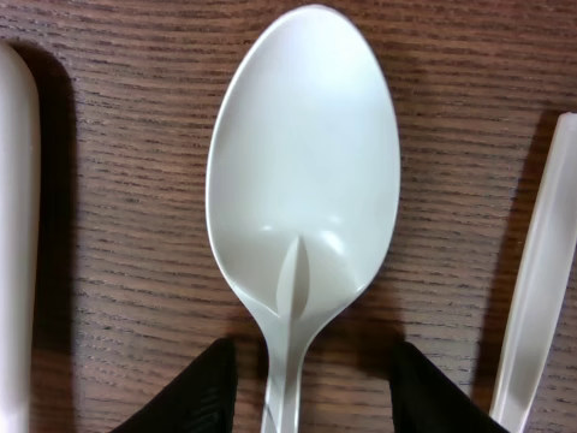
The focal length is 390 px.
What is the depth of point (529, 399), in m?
0.094
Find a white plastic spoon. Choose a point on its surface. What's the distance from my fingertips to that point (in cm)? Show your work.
Where the fingertips would meet: at (311, 358), depth ≈ 9.5 cm
White plastic spoon: at (558, 212), depth ≈ 8.4 cm
Forward = object depth − fingertip depth = 8.4 − 9.5 = -1.1 cm
Right of the fingertips ≈ 5.3 cm
Down from the fingertips ≈ -3.5 cm
Total distance = √(forward² + right² + down²) = √((-1.1)² + 5.3² + (-3.5)²) = 6.4 cm
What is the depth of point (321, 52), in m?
0.071
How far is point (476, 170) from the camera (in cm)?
8.5
